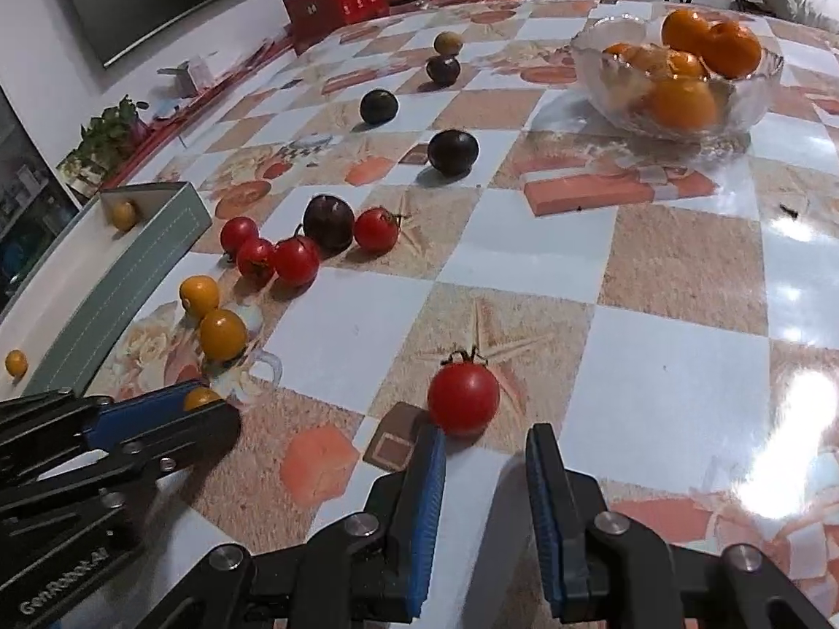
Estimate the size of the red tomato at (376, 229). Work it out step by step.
Actual span ≈ 2.0 cm
Edges: (376, 208), (376, 253)
Apparent span = 253 − 208 = 45 px
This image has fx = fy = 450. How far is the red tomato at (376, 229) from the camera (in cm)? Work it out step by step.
Distance from the camera = focal length × actual span ÷ apparent span = 450 × 2.0 ÷ 45 = 20.0 cm
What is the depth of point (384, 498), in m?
0.086
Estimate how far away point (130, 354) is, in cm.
19.7
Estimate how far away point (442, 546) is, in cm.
11.6
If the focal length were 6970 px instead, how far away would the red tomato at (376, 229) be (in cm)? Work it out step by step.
Distance from the camera = focal length × actual span ÷ apparent span = 6970 × 2.0 ÷ 45 = 309.8 cm
